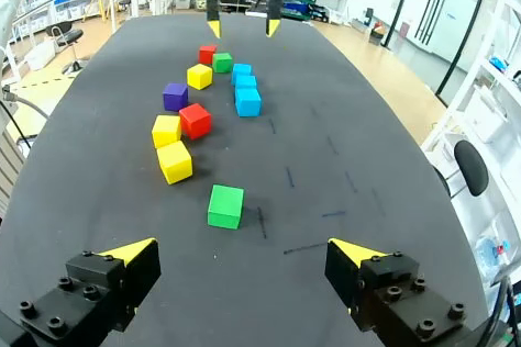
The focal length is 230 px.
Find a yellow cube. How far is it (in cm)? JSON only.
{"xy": [174, 157], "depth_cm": 23.4}
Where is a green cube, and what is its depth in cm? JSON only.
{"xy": [225, 199], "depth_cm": 21.1}
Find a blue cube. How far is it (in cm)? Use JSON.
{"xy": [247, 97], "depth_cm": 32.3}
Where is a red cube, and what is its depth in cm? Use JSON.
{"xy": [196, 120], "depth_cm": 27.7}
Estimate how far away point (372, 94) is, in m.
0.459
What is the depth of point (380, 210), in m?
0.262
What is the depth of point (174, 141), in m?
0.264
